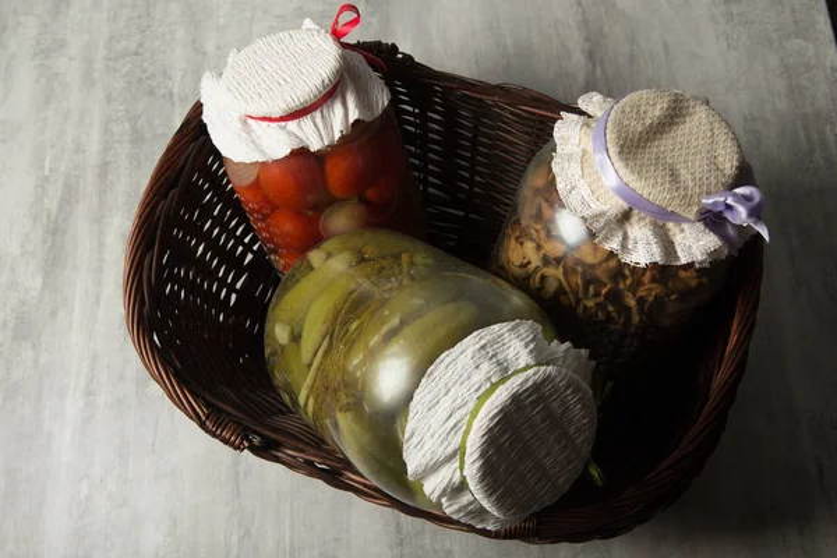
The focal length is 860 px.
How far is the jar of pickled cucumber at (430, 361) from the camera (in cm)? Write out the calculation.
Opposite edges: (306, 253), (563, 494)
Real size ≈ 21.1 cm
Apparent size = √((563 − 306)² + (494 − 253)²) = 352 px
Depth = focal length × real size / apparent size = 860 × 21.1 / 352 = 51.6 cm
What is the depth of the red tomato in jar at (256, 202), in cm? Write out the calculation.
Opposite edges: (244, 186), (265, 218)
Real size ≈ 3.0 cm
Apparent size = √((265 − 244)² + (218 − 186)²) = 38 px
Depth = focal length × real size / apparent size = 860 × 3.0 / 38 = 67.9 cm
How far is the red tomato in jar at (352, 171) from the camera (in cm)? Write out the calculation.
Opposite edges: (352, 139), (352, 197)
Real size ≈ 4.3 cm
Apparent size = 197 − 139 = 58 px
Depth = focal length × real size / apparent size = 860 × 4.3 / 58 = 63.8 cm
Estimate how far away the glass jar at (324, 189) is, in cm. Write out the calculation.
Opposite edges: (248, 217), (409, 168)
Real size ≈ 13.0 cm
Apparent size = √((409 − 248)² + (217 − 168)²) = 168 px
Depth = focal length × real size / apparent size = 860 × 13.0 / 168 = 66.5 cm
